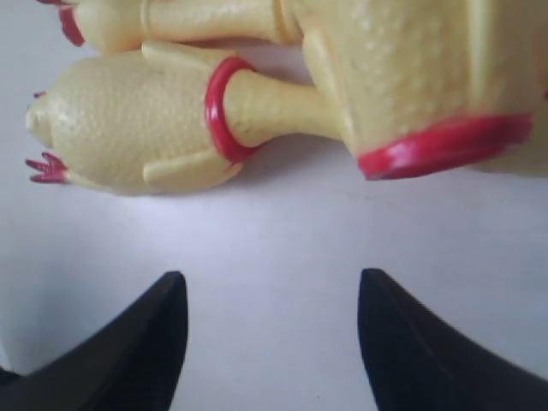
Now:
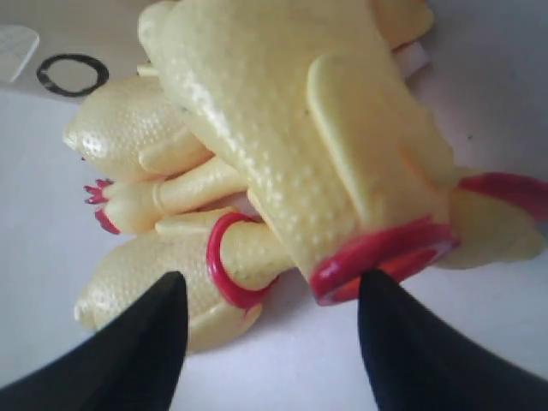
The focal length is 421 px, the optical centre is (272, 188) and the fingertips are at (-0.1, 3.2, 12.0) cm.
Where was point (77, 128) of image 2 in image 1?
out of view
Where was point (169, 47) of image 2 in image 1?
out of view
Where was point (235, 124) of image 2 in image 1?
out of view
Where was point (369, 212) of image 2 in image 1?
[484, 92]
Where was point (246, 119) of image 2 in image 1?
out of view
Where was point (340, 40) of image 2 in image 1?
out of view
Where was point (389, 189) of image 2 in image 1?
[512, 72]
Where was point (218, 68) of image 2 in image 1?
out of view
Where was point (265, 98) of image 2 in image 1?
out of view
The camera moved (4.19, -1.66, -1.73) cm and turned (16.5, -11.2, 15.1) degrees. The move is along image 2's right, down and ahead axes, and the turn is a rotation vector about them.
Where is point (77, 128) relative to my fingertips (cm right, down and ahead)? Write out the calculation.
Same point in image 1: out of view, so can't triangulate
Depth by eye: about 31.1 cm
Right of the camera = (x - centre x) * depth / focal length = (77 - 272) * 31.1 / 421 = -14.4 cm
Down from the camera = (y - centre y) * depth / focal length = (128 - 188) * 31.1 / 421 = -4.4 cm
Offset = (right, down, depth) - fingertips = (-14.4, -4.4, 31.1) - (-0.1, 3.2, 12.0) = (-14.3, -7.6, 19.1) cm
If I closed now, would that point be between the fingertips? no
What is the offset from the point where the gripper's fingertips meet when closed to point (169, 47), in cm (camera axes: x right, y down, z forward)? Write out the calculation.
Same point in image 1: out of view, so can't triangulate
Depth by eye: about 14.6 cm
Right of the camera = (x - centre x) * depth / focal length = (169 - 272) * 14.6 / 421 = -3.6 cm
Down from the camera = (y - centre y) * depth / focal length = (47 - 188) * 14.6 / 421 = -4.9 cm
Offset = (right, down, depth) - fingertips = (-3.6, -4.9, 14.6) - (-0.1, 3.2, 12.0) = (-3.5, -8.1, 2.6) cm
If I closed now, would that point be between the fingertips? no
